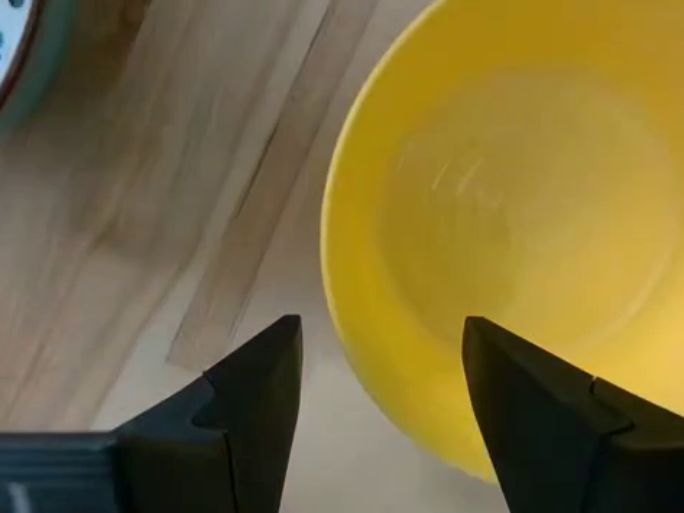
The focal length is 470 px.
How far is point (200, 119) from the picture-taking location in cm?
13.7

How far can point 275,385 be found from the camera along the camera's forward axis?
78 millimetres

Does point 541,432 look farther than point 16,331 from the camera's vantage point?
No

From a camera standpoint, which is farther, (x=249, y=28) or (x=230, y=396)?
(x=249, y=28)

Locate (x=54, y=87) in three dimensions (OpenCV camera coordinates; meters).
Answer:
(-0.082, -0.048, 0.134)

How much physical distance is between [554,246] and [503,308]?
24 millimetres

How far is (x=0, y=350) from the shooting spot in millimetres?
149

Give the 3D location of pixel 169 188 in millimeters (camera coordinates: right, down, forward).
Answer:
(-52, -20, 141)

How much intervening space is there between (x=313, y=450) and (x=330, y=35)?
13.3cm

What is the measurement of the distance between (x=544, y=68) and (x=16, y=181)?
15.5 centimetres

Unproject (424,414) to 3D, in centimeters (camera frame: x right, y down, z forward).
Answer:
(2.0, 3.9, 11.4)

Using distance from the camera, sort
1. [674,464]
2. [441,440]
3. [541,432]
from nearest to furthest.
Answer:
[674,464] < [541,432] < [441,440]

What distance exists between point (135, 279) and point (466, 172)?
10.6 cm

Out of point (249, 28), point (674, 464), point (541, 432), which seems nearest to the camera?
point (674, 464)

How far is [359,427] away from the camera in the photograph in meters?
0.160

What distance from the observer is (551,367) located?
0.079 metres

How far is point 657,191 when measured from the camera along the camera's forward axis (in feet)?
0.442

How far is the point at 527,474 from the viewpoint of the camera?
7.7 cm

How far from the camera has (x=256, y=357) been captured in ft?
0.267

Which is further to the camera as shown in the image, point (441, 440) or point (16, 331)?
point (16, 331)

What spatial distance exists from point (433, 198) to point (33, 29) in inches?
3.94

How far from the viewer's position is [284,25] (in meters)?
0.133

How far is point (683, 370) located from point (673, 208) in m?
0.046
